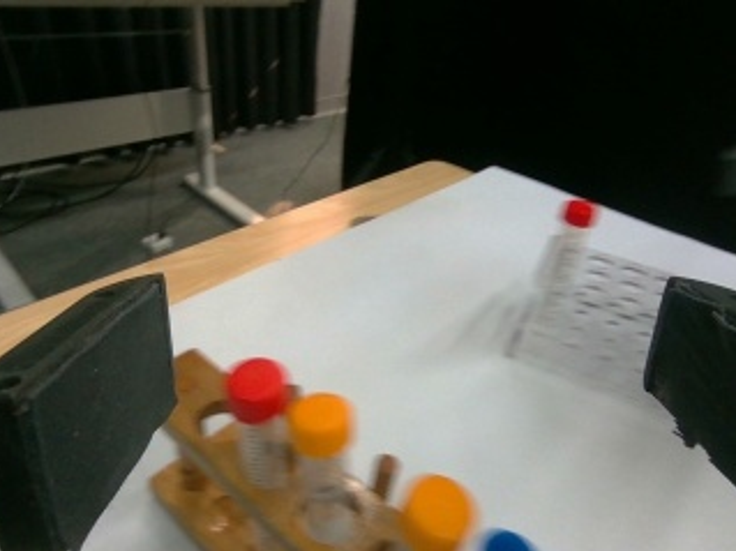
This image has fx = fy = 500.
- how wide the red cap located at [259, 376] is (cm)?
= 1.9
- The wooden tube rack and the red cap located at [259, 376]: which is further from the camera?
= wooden tube rack
